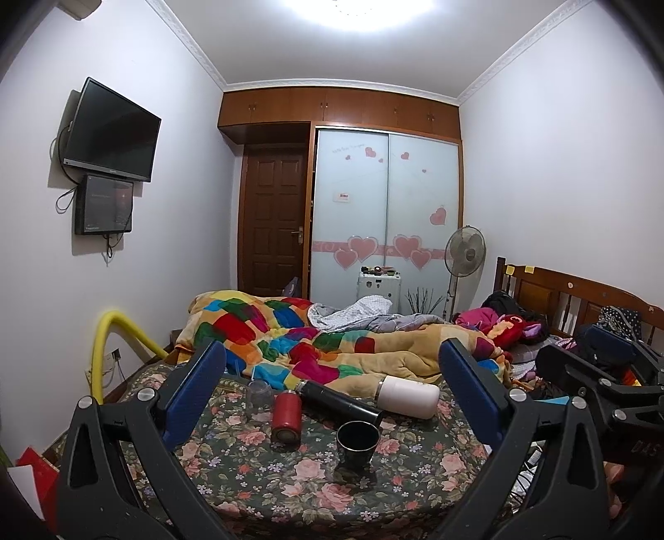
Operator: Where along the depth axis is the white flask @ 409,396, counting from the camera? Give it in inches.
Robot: 19.1
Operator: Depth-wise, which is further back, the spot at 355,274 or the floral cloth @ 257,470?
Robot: spot at 355,274
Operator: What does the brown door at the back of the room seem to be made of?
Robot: It seems to be made of wood.
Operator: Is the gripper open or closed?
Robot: The gripper is open, with its two jaws spread wide apart.
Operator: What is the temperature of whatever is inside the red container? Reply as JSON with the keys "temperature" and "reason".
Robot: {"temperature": null, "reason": "I can't tell, because a photo doesn't show how hot or cold the contents are."}
